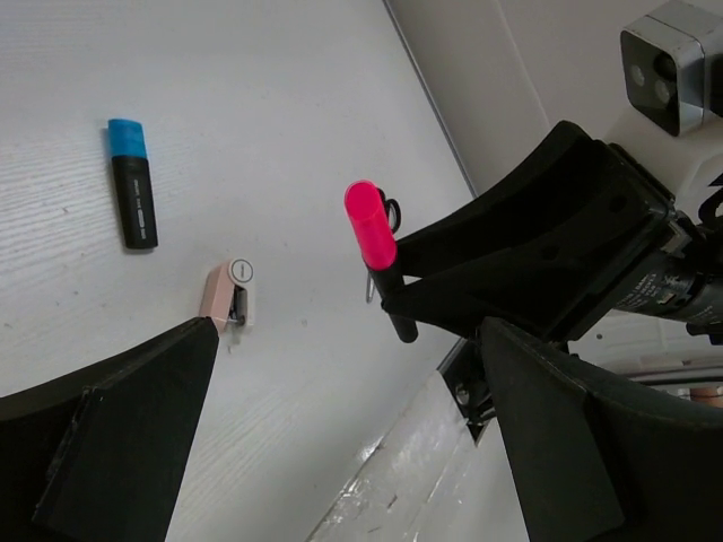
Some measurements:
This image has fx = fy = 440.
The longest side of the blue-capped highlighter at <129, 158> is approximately eleven centimetres.
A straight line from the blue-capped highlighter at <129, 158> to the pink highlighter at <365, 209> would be twenty-five centimetres long.
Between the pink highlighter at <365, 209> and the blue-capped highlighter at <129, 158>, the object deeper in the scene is the blue-capped highlighter.
